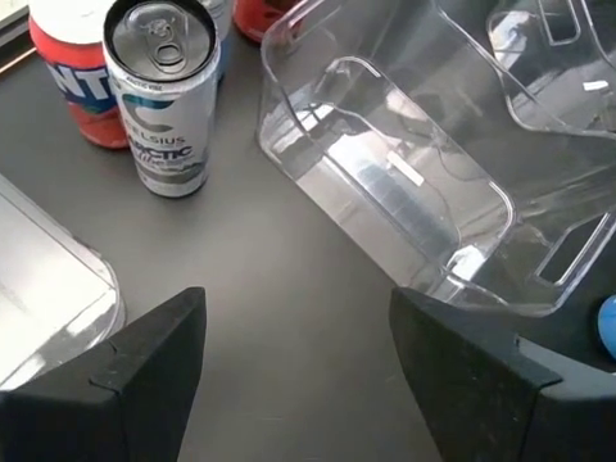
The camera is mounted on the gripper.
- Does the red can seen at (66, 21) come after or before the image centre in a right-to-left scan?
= after
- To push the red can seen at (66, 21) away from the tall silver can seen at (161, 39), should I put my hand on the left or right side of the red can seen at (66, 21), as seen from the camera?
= right
